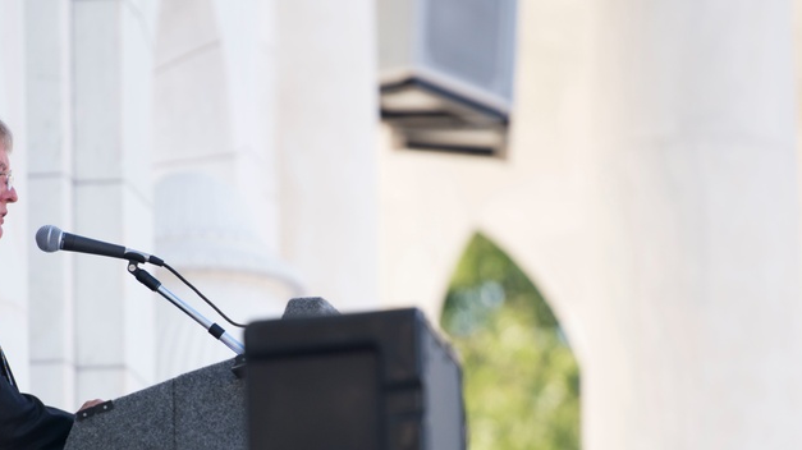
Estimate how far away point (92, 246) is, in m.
12.06
